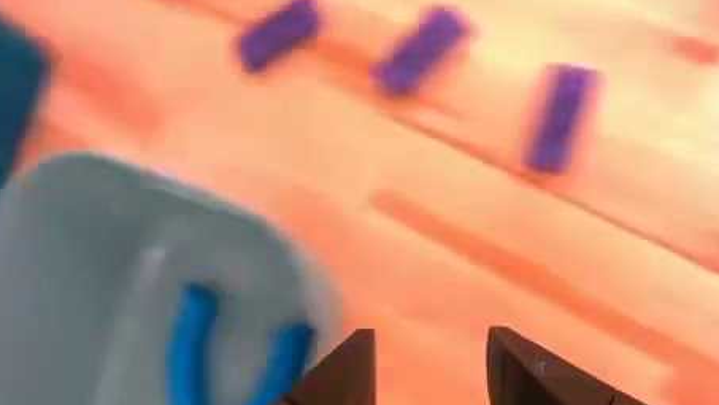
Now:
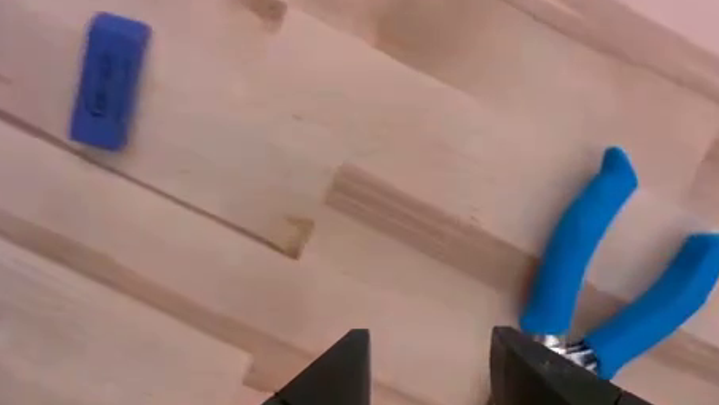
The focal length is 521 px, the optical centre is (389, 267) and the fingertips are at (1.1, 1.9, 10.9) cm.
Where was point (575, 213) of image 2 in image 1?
out of view
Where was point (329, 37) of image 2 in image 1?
out of view
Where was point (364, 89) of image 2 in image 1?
out of view
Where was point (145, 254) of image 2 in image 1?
[574, 267]
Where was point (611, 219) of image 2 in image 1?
out of view
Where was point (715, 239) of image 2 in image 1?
out of view
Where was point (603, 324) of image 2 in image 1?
out of view
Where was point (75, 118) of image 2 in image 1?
[526, 148]
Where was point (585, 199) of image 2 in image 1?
out of view
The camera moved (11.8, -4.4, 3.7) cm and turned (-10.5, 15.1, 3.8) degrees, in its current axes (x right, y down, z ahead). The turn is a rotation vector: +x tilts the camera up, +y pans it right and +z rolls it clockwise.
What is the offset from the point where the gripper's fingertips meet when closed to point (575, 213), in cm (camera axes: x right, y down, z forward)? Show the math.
Match in image 1: out of view, so can't triangulate
Estimated depth: about 19.3 cm
Right of the camera = (x - centre x) * depth / focal length = (575 - 389) * 19.3 / 521 = 6.9 cm
Down from the camera = (y - centre y) * depth / focal length = (213 - 267) * 19.3 / 521 = -2.0 cm
Offset = (right, down, depth) - fingertips = (6.9, -2.0, 19.3) - (1.1, 1.9, 10.9) = (5.8, -3.9, 8.4) cm
If I closed now, would that point be between the fingertips? no
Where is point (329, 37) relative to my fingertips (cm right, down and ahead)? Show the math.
Match in image 1: out of view, so can't triangulate
Estimated depth: about 19.7 cm
Right of the camera = (x - centre x) * depth / focal length = (329 - 389) * 19.7 / 521 = -2.3 cm
Down from the camera = (y - centre y) * depth / focal length = (37 - 267) * 19.7 / 521 = -8.7 cm
Offset = (right, down, depth) - fingertips = (-2.3, -8.7, 19.7) - (1.1, 1.9, 10.9) = (-3.4, -10.6, 8.8) cm
If I closed now, would that point be between the fingertips? no
